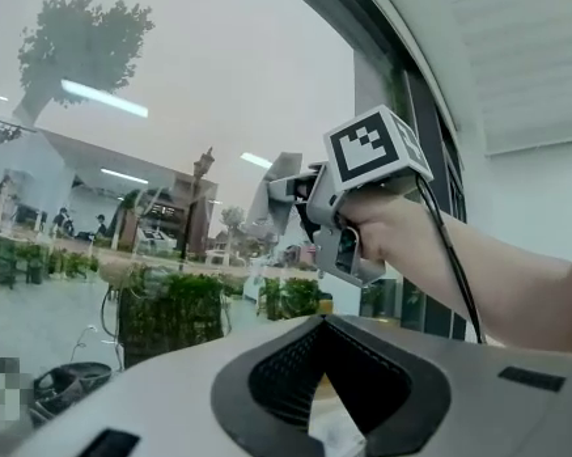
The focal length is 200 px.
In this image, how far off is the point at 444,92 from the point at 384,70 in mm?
597

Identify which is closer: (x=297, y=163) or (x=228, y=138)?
(x=297, y=163)

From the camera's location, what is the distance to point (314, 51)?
66.0 centimetres

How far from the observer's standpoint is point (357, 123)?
15.9 cm

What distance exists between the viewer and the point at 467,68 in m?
0.838

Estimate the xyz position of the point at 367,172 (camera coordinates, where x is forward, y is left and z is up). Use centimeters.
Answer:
(15.1, -6.7, 4.7)

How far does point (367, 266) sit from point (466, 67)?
1.876 m

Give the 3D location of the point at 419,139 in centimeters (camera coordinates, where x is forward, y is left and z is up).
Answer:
(84.2, -69.5, 47.7)

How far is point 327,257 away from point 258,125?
0.482m

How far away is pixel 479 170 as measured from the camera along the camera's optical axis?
117.4 centimetres

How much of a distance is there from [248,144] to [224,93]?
0.161m

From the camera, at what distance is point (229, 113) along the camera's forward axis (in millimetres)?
486

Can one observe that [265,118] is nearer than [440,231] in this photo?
No

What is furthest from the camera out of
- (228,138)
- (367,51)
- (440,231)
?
(367,51)

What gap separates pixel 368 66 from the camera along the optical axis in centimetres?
87.6

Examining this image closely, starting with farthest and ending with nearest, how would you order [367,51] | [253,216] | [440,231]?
[367,51] → [253,216] → [440,231]

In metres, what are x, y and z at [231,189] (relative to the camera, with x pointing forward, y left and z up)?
(0.494, 0.140, 0.098)

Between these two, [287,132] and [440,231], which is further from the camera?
[287,132]

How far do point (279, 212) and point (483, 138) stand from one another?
274.4cm

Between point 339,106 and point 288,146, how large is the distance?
359 millimetres

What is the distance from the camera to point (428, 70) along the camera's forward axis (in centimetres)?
82.1

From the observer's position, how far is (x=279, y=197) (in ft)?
0.832

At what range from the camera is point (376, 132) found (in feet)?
0.486
